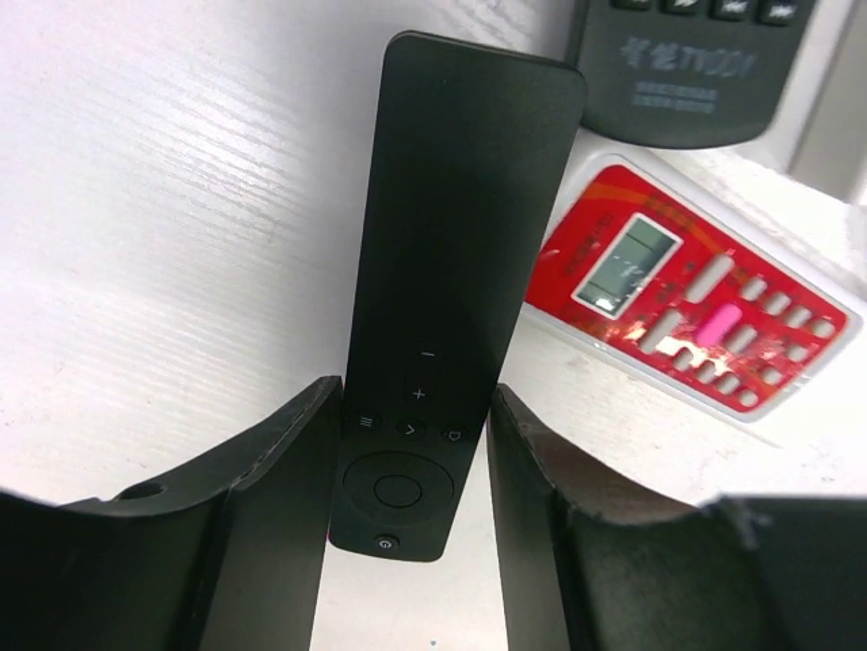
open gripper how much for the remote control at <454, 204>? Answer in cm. 3.8 cm
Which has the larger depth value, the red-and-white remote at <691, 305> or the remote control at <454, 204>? the red-and-white remote
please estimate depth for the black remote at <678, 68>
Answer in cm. 10.9 cm
